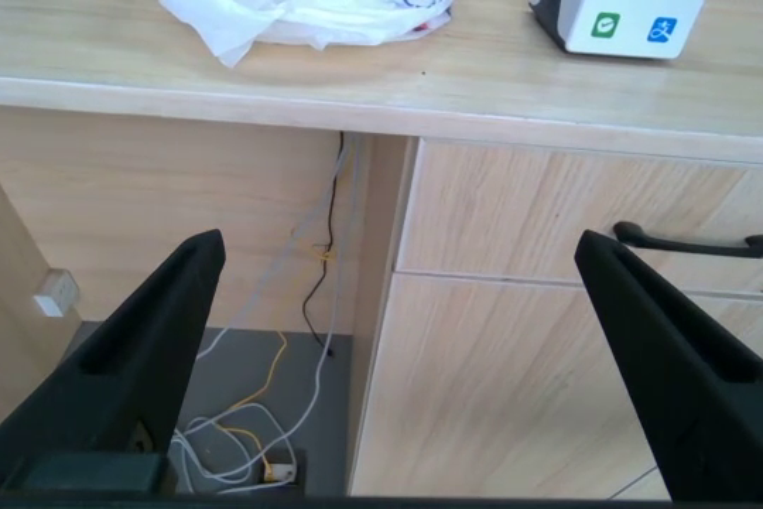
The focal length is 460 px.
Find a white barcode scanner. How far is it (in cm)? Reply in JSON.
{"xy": [598, 27], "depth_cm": 33.5}
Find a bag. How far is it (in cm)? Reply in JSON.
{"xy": [318, 23], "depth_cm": 28.5}
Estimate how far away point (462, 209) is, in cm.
34.4
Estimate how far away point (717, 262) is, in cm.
38.9
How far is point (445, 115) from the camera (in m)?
0.281
